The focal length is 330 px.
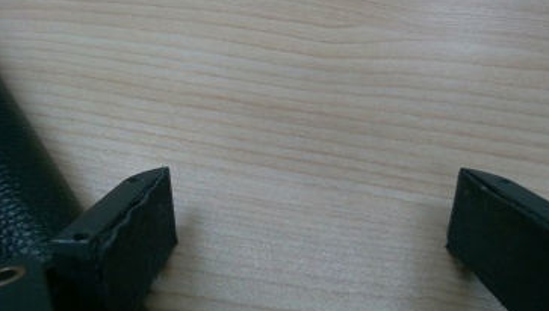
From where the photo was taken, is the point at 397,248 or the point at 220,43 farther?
the point at 220,43

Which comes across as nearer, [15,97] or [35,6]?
[15,97]

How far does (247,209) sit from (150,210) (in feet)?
0.114

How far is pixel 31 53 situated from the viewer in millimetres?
141

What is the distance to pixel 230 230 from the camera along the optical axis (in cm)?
10.0

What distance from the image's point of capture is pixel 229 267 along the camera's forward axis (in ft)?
0.310

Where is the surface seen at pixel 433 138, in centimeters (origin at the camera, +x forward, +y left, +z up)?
(11.4, -5.6, 0.6)

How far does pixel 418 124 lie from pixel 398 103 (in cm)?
1.1

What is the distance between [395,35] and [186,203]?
109 mm

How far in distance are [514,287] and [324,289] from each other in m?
0.045

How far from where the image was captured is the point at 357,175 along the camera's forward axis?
0.107 metres

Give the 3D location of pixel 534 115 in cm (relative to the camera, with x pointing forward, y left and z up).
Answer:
(11.7, -9.5, 1.5)

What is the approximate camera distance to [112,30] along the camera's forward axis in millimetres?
146

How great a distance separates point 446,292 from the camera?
0.089 m

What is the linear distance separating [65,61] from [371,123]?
0.413ft

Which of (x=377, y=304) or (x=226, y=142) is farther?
(x=226, y=142)

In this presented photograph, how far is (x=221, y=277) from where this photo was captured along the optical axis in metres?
0.093

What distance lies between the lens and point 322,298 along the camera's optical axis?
8.9 centimetres

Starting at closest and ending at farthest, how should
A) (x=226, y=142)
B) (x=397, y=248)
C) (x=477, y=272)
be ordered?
(x=477, y=272) < (x=397, y=248) < (x=226, y=142)

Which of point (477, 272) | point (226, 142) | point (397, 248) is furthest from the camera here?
point (226, 142)

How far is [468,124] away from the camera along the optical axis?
0.116 m

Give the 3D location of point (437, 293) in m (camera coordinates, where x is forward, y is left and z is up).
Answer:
(0.089, -0.045, -0.038)

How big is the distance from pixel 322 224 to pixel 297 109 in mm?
44
